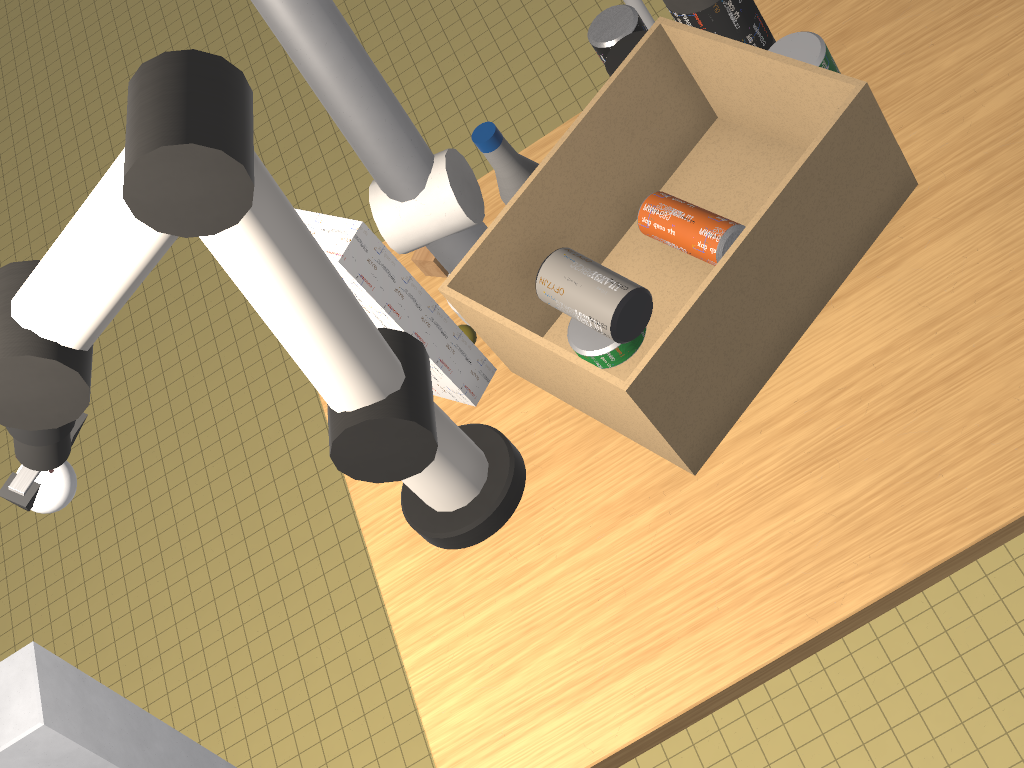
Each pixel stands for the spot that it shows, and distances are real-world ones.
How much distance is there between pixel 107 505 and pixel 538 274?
188.7cm

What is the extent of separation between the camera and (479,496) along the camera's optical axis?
1875 millimetres

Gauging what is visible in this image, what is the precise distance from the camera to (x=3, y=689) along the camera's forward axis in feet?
8.072

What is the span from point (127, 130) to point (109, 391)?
2.349 m

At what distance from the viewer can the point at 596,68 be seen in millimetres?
3534

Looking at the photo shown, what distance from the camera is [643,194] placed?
6.630ft

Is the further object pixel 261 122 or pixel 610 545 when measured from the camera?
pixel 261 122

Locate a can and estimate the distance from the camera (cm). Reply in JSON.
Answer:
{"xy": [594, 295], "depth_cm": 185.5}

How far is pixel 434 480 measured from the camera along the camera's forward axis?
1.836 m

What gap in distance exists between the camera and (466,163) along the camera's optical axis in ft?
6.450

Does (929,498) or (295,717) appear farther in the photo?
(295,717)

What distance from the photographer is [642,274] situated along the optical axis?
197.8 centimetres

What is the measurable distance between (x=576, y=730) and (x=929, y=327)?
1.763 ft

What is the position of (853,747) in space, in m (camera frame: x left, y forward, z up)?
(-0.488, 2.480, -0.520)

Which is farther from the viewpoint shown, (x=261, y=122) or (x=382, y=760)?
(x=261, y=122)

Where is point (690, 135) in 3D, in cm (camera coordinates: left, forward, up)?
(-20.9, 203.5, 29.1)

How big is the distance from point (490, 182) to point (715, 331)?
55.6 cm

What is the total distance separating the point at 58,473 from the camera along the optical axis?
5.952ft
